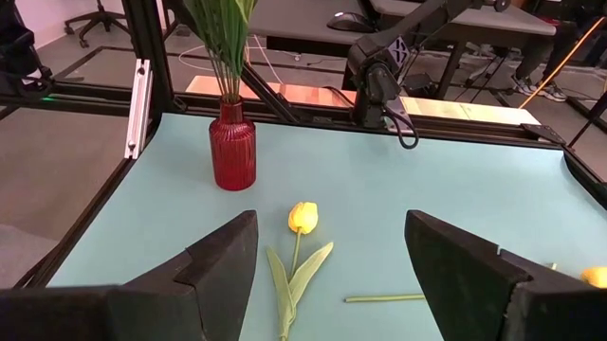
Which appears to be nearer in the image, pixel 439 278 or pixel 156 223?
pixel 439 278

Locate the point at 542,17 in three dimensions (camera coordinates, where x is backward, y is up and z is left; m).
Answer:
(-1.853, 0.930, -1.418)

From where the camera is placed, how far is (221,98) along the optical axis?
1.202 ft

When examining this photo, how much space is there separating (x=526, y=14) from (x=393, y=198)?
0.84 metres

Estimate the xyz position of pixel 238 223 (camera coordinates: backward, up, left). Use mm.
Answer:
(-92, -16, 21)

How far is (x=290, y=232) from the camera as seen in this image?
38.6cm

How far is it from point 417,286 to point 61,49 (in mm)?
3331

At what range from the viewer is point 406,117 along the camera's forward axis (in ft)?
1.89

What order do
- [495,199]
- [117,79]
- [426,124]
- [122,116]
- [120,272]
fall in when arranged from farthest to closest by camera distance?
[117,79] → [426,124] → [122,116] → [495,199] → [120,272]

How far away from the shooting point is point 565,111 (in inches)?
113.07

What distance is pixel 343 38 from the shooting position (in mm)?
784

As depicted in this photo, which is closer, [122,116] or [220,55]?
[220,55]

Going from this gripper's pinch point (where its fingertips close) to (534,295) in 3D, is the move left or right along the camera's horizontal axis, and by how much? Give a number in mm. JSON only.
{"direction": "right", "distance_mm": 30}

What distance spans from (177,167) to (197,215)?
0.10 meters

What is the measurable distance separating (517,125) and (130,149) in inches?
28.68

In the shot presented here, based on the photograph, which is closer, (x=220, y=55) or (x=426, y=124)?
(x=220, y=55)

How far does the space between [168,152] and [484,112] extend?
2.133 feet

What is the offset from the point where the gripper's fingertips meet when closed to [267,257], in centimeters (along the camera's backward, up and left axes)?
(-24.7, -8.1, 5.8)

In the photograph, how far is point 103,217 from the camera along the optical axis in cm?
37.3

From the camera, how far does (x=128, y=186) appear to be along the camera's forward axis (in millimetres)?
414

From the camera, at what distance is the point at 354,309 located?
322 mm

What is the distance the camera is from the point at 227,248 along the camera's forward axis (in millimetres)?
74

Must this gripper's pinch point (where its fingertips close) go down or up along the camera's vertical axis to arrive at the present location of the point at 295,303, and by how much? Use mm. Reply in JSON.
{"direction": "down", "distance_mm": 113}

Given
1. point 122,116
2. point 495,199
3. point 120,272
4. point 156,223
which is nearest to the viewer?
point 120,272

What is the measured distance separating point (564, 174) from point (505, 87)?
120.21 inches

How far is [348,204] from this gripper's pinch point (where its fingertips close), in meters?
0.33

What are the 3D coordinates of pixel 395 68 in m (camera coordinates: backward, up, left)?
(-0.496, 0.165, -0.139)
